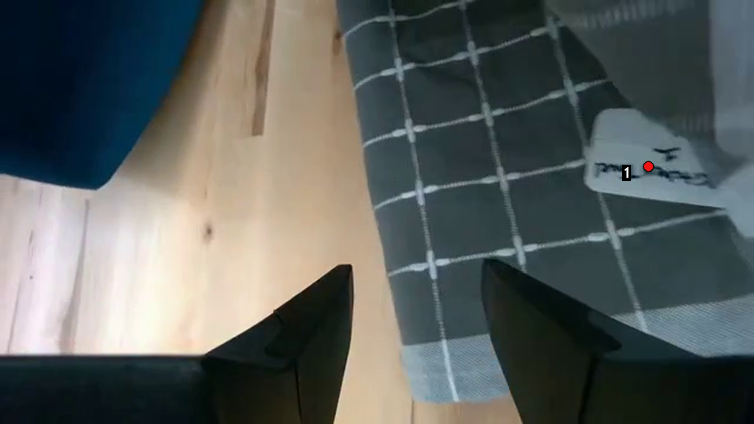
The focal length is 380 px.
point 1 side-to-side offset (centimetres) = right: 8
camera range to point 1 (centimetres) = 13
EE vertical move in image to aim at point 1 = up
